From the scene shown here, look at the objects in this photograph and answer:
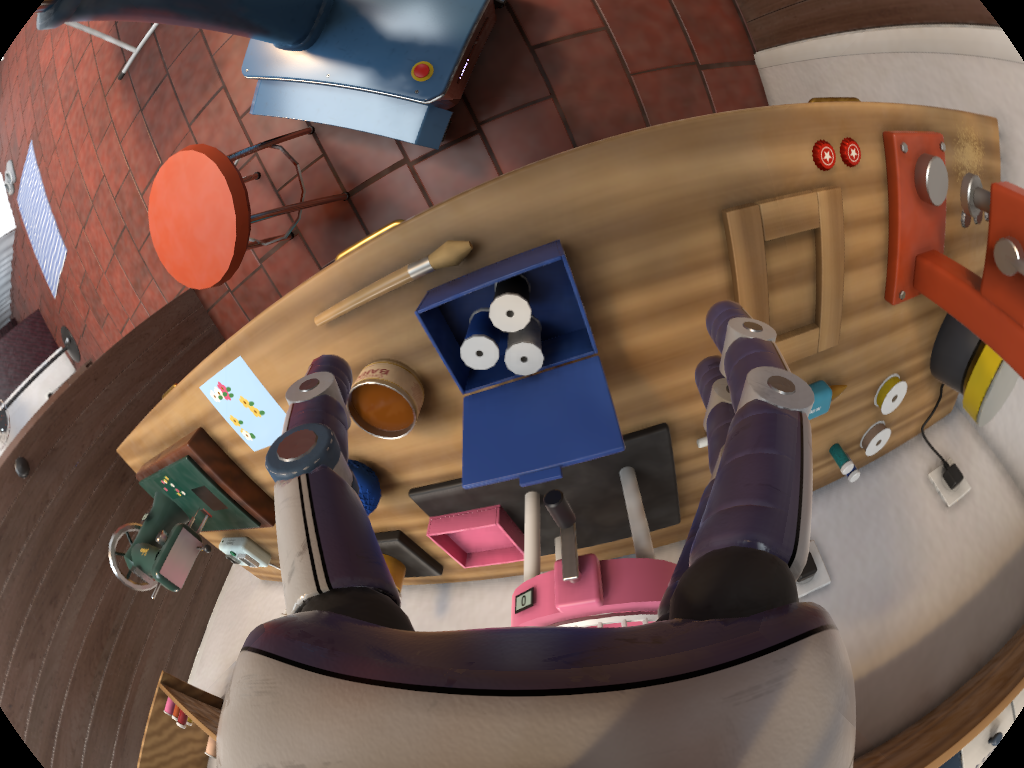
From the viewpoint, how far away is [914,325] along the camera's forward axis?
0.903ft

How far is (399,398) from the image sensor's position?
338mm

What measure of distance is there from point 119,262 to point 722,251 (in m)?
2.299

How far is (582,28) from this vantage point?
627 millimetres

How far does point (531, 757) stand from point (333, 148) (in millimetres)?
1219

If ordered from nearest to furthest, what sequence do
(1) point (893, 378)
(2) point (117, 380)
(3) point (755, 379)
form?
(3) point (755, 379) → (1) point (893, 378) → (2) point (117, 380)

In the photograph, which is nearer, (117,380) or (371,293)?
(371,293)

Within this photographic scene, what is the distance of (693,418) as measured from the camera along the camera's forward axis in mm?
378

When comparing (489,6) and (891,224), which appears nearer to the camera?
(891,224)

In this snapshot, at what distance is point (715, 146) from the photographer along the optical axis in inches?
8.45

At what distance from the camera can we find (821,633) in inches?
0.84

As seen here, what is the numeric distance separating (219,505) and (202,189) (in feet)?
1.980

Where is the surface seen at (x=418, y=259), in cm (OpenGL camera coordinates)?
(-7.6, 10.1, -27.9)

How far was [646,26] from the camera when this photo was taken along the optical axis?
1.966 feet

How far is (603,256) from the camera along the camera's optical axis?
11.01 inches

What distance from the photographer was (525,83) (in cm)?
73.9

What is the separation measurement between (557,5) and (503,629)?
3.856ft

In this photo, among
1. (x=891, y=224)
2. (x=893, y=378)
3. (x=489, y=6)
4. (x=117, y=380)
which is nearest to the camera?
(x=891, y=224)

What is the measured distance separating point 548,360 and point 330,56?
32.77 inches

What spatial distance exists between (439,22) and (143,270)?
1675 millimetres

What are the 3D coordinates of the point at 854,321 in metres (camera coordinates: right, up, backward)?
(0.399, 0.073, -0.288)

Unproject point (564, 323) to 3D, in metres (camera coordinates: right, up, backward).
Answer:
(0.046, 0.053, -0.315)

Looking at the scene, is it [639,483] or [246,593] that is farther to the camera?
[246,593]
